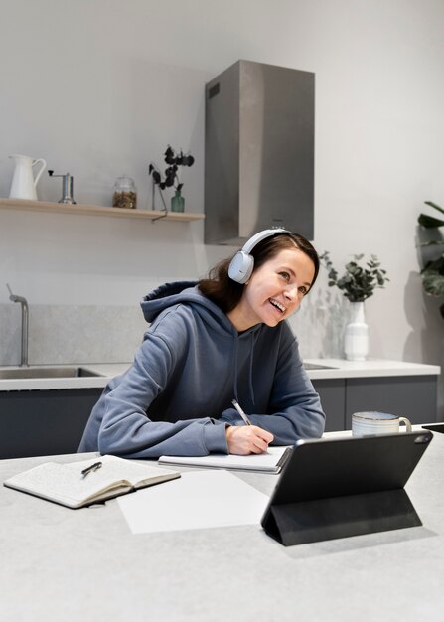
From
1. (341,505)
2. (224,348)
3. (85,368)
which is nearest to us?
(341,505)

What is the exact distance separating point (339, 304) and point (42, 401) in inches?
78.3

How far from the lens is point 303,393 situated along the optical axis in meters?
1.80

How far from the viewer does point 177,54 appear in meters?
3.44

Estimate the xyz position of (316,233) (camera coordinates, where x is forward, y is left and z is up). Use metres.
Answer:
(3.82, -0.55, 0.45)

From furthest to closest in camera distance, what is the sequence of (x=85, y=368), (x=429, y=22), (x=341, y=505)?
(x=429, y=22) → (x=85, y=368) → (x=341, y=505)

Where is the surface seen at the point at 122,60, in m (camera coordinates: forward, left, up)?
(3.30, 0.50, 1.25)

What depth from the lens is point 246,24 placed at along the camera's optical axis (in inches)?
143

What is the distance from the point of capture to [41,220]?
314 centimetres

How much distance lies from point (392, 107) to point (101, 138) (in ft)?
6.27

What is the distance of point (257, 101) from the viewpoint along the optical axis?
3.20 metres

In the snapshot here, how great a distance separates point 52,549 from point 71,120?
2.66 metres

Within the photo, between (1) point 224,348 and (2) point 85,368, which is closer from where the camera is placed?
(1) point 224,348

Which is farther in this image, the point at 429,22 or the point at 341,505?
the point at 429,22

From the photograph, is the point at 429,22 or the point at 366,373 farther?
the point at 429,22

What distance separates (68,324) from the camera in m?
3.18

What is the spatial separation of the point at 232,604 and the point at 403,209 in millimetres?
3699

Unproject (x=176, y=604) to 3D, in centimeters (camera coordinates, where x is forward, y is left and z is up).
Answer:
(72, 5, -32)

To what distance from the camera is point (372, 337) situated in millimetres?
4008

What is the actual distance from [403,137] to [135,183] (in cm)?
183

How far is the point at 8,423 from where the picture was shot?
2.45 metres

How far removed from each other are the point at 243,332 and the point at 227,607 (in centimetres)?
109

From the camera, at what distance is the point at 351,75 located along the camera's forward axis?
3.95 m
